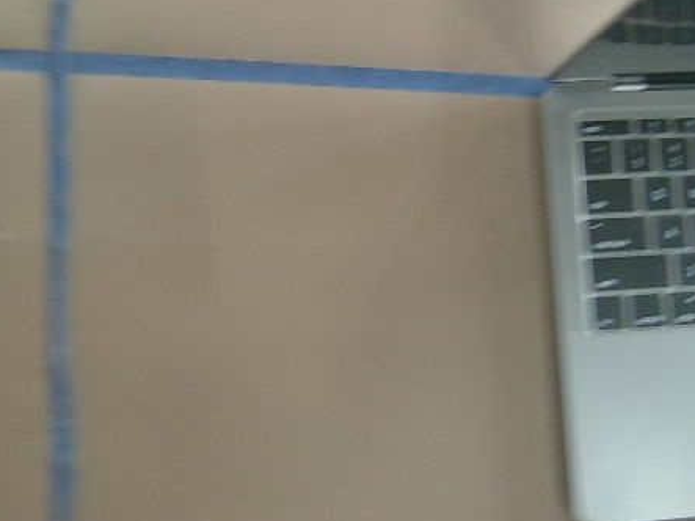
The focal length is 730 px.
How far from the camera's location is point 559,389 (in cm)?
35.9

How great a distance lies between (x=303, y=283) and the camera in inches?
14.22

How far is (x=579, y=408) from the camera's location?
35.6cm

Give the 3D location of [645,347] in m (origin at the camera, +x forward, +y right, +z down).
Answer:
(0.355, 0.149, 0.043)

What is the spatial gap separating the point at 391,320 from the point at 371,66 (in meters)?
0.13

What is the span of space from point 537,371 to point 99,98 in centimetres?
25.3

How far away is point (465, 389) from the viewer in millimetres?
358

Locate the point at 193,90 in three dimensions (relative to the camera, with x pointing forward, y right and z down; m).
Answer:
(0.366, -0.075, -0.083)

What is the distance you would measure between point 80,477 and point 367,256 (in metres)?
0.17

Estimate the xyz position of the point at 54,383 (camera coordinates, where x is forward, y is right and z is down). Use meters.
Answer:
(0.356, -0.141, 0.059)

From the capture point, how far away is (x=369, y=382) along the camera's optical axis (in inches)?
14.10

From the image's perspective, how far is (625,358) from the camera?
0.36 metres

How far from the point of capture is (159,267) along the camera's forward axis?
0.36 metres

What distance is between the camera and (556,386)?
0.36 metres

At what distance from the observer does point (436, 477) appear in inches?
13.97

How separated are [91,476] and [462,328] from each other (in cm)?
19.3

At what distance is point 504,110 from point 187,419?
0.719ft

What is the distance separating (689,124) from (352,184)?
17.1 cm
